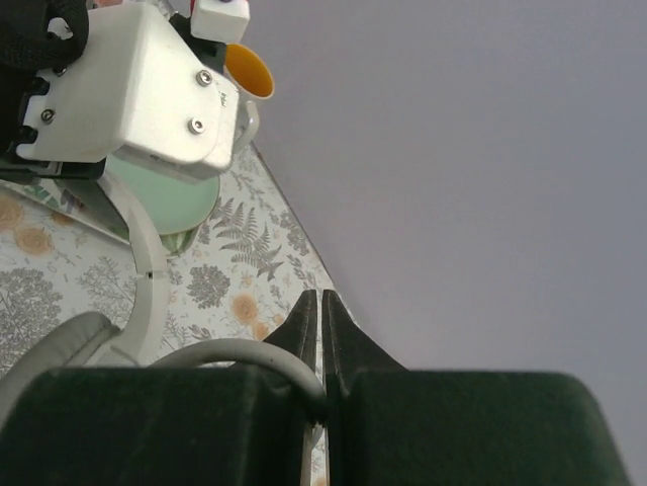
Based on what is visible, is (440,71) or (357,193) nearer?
(440,71)

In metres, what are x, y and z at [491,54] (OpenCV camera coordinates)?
(0.197, -0.226, 0.461)

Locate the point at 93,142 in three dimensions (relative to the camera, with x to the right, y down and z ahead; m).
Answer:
(-0.077, -0.035, 0.132)

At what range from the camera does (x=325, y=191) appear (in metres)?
0.655

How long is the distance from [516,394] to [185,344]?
480 mm

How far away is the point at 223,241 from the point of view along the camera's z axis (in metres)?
0.558

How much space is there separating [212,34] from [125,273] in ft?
1.216

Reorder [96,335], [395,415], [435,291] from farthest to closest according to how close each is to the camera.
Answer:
[435,291]
[96,335]
[395,415]

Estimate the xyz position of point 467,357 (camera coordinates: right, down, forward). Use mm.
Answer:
(226, 173, 622)

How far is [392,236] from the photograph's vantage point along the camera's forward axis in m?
0.617

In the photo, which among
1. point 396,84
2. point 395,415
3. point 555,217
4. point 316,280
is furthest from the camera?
point 316,280

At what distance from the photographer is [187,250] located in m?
0.513

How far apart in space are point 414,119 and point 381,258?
220 mm

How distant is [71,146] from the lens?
0.450ft

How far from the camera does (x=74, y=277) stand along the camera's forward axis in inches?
16.17

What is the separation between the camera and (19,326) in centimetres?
36.5

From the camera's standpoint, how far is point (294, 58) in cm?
60.0

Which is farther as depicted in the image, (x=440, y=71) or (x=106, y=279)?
(x=440, y=71)

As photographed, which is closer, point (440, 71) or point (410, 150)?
point (440, 71)

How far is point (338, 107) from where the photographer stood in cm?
59.0

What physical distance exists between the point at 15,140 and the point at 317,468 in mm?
151

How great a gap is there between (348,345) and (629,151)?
0.485 meters

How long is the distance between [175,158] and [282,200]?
21.01 inches
